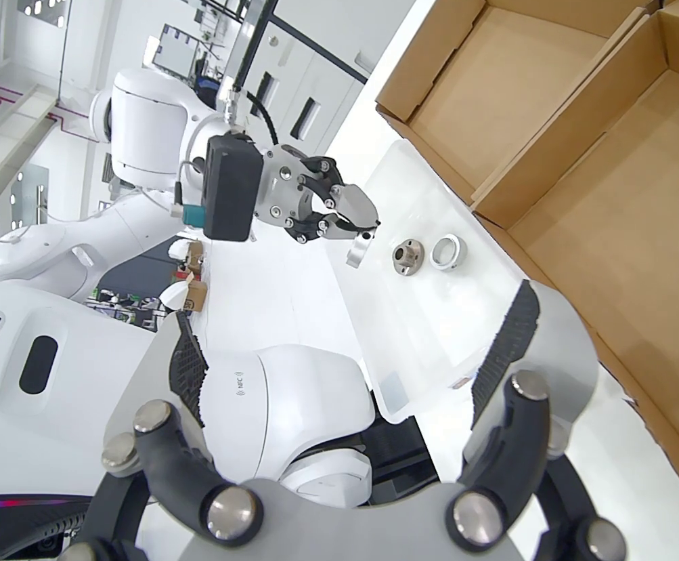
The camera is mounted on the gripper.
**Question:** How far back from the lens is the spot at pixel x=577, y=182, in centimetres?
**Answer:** Approximately 30.8 centimetres

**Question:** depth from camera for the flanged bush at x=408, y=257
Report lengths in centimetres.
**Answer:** Approximately 46.6 centimetres

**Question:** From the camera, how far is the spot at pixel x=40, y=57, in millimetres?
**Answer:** Approximately 5515 millimetres

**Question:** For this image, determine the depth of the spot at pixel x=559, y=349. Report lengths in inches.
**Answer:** Approximately 2.9 inches

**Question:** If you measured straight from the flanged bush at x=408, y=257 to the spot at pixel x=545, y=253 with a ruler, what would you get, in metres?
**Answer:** Approximately 0.187 metres

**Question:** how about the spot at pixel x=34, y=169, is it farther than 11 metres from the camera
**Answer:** No

